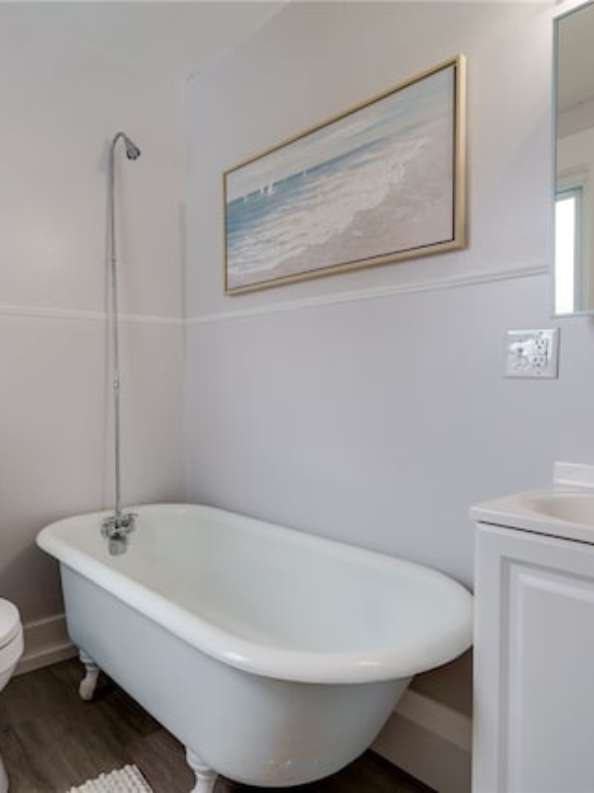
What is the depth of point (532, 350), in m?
1.375
